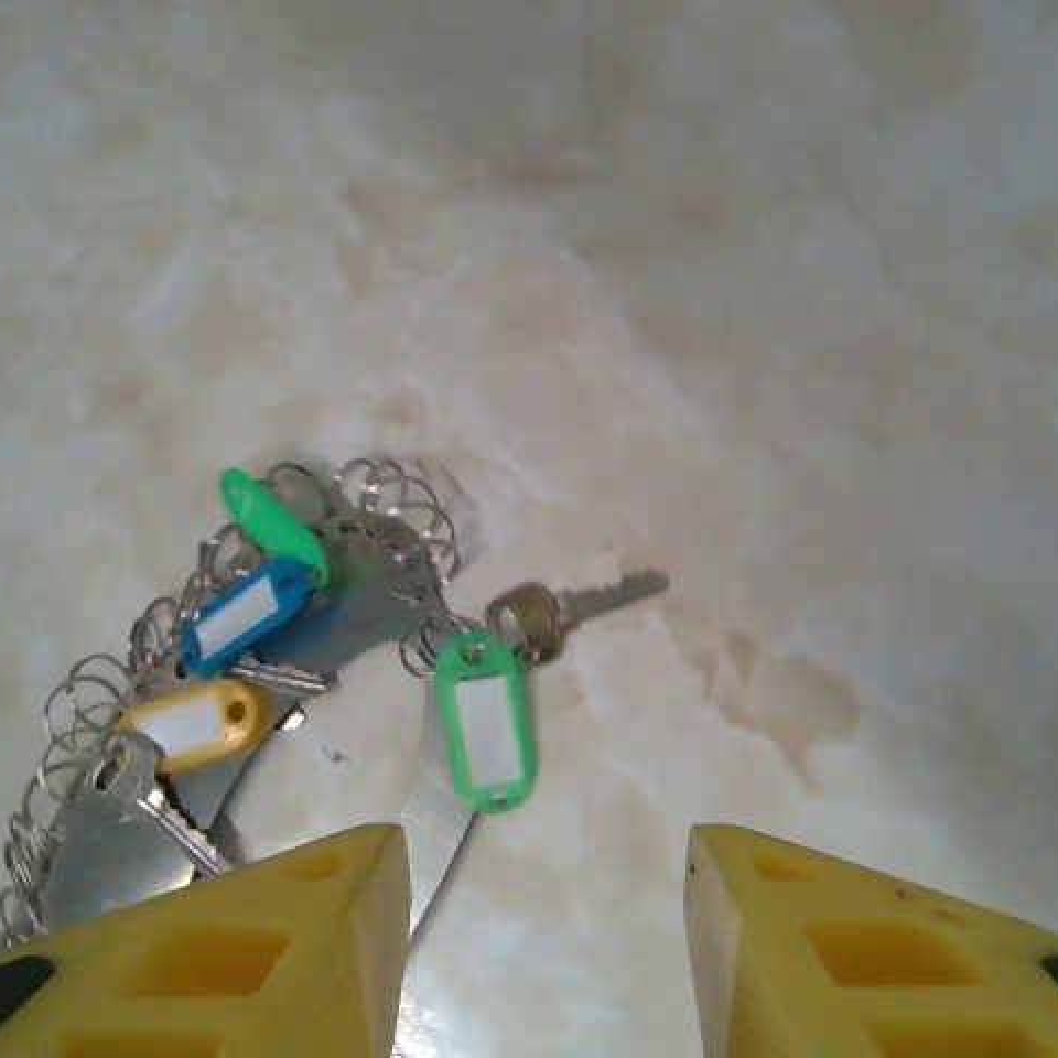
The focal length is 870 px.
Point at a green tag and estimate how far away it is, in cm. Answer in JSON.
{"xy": [481, 688], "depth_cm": 23.8}
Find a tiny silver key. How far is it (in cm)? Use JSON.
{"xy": [124, 776], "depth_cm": 26.3}
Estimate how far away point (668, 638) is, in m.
0.237
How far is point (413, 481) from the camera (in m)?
0.273
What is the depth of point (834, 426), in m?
0.242
